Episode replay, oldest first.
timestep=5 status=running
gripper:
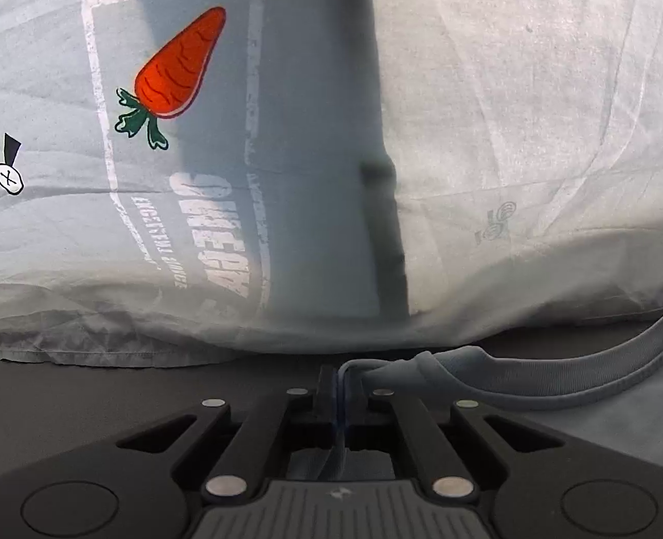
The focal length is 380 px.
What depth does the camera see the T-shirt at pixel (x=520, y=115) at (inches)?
5.0 inches

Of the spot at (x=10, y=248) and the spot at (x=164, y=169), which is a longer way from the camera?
the spot at (x=10, y=248)

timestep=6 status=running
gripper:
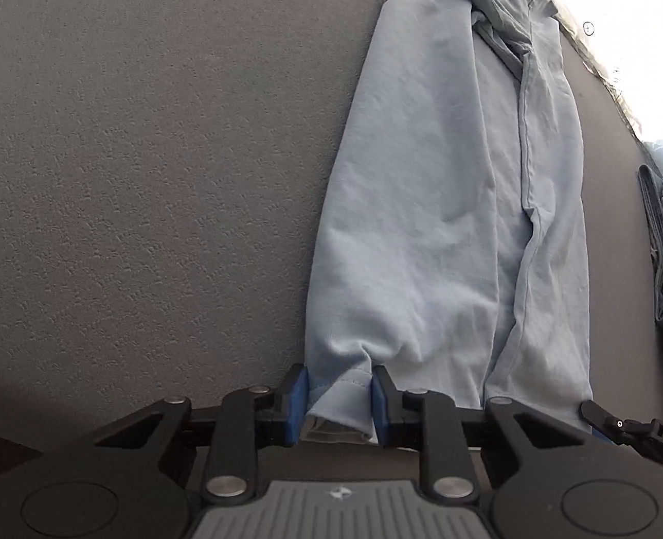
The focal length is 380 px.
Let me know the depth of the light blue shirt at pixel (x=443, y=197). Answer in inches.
8.1 inches

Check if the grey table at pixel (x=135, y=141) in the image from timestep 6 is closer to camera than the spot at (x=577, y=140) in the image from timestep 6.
yes

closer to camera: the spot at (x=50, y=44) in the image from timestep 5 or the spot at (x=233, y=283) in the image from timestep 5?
the spot at (x=50, y=44) in the image from timestep 5

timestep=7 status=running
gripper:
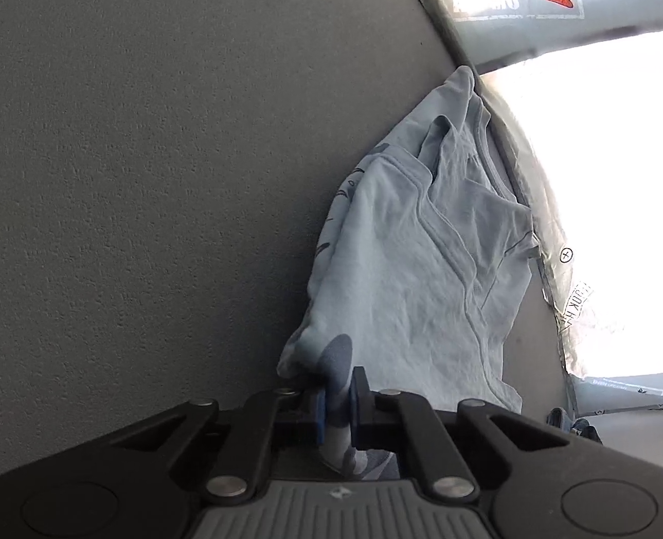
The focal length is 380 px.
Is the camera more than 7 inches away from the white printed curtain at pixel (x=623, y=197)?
yes

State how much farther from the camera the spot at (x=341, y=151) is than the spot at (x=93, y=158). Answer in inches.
4.6 inches

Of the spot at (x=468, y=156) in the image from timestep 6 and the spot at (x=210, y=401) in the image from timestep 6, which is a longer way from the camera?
the spot at (x=468, y=156) in the image from timestep 6

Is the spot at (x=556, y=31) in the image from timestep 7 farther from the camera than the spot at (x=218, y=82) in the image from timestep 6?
yes

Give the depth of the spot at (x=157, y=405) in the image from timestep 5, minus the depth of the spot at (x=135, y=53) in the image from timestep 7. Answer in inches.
1.9 inches

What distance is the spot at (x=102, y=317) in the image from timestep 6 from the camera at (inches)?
5.1 inches

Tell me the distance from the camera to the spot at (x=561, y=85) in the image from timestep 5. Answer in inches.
4.6 inches

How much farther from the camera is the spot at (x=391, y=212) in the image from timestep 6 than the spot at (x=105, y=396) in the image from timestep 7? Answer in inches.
1.8 inches

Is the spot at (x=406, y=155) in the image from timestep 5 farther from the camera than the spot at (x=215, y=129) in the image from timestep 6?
no

